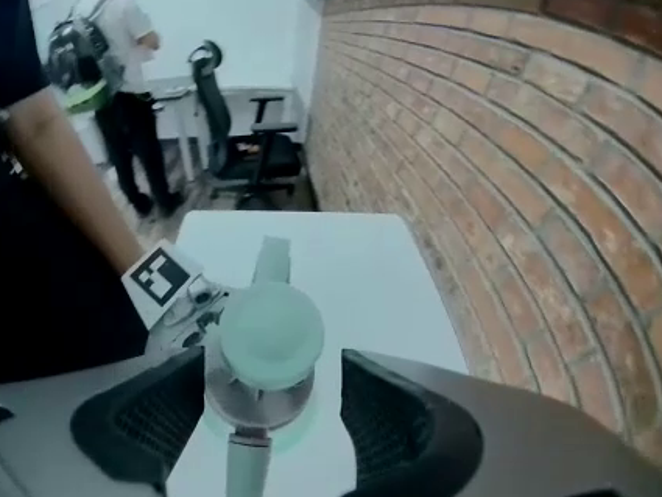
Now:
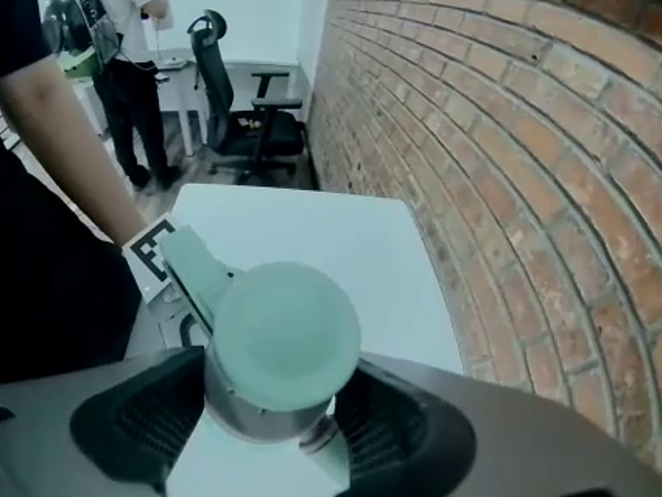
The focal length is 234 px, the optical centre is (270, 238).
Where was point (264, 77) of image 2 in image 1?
[261, 101]
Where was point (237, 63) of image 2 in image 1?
[235, 89]
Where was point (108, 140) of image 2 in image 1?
[110, 170]
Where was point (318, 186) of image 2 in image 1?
[317, 205]
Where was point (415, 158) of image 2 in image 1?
[407, 173]
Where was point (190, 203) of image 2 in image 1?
[195, 227]
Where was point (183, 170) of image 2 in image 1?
[184, 196]
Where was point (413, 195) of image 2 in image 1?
[408, 209]
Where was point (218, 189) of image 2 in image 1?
[219, 213]
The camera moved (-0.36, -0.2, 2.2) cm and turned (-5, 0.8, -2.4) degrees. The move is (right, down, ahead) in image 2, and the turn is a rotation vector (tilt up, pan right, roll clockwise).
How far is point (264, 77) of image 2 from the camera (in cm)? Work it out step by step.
Same point in image 1: (261, 101)
Lens distortion: too large to triangulate
Estimated depth ≈ 135.9 cm
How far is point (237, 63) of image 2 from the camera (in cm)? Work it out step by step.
Same point in image 1: (235, 89)
Lens distortion: too large to triangulate
Estimated depth ≈ 152.4 cm
